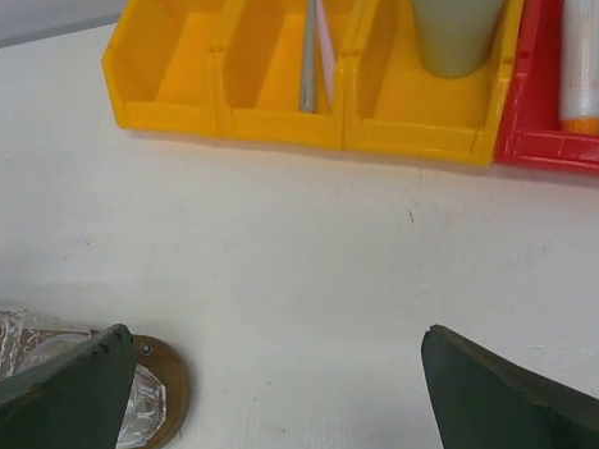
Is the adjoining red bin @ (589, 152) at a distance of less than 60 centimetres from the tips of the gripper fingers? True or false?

true

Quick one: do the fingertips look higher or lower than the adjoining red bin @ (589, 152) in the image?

lower

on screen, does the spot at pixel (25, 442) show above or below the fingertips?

below

